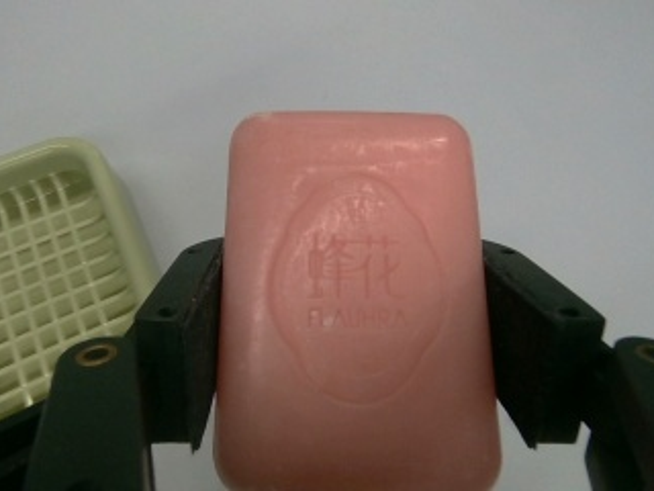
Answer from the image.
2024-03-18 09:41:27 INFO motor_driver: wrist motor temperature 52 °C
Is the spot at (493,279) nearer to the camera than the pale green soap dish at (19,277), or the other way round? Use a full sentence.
Of the pale green soap dish at (19,277) and the spot at (493,279), the lower depth value goes to the spot at (493,279).
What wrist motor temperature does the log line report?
52 °C
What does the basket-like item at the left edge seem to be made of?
It seems to be made of plastic.
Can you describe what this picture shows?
A black gripper holds a pink bar of soap with stamped lettering above a plain pale surface, with a pale yellow-green gridded dish partly visible on the left.
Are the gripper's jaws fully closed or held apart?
Held apart, around an object
